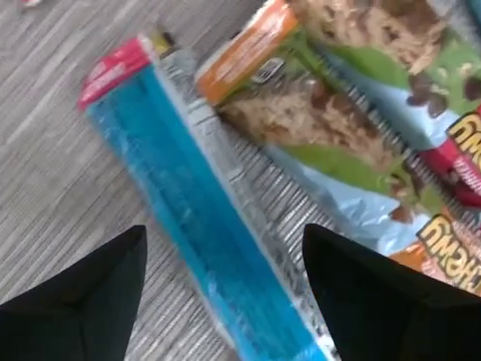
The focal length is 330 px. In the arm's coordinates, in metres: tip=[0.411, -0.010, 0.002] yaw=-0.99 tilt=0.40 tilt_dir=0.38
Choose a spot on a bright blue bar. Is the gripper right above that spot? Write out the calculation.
Bright blue bar: at (189, 231)
Spot straight below the gripper: (226, 237)
Gap right in the image ≈ -0.013 m
Gap up in the image ≈ 0.004 m
Image right, in the arm's axes = (cos(yaw), sin(yaw)) = (cos(-0.99), sin(-0.99)) = (0.549, -0.836)
Image up, in the arm's axes = (-sin(yaw), cos(yaw)) = (0.836, 0.549)
Move = gap right · image right + gap up · image up = -0.013 · (0.549, -0.836) + 0.004 · (0.836, 0.549) = (-0.004, 0.013) m
Target = tip + move = (0.411, -0.010) + (-0.004, 0.013) = (0.407, 0.003) m
Length of the move = √((-0.004)² + 0.013²) = 0.014 m
Lined up (within 0.02 m)? 0.014 < 0.02, so yes
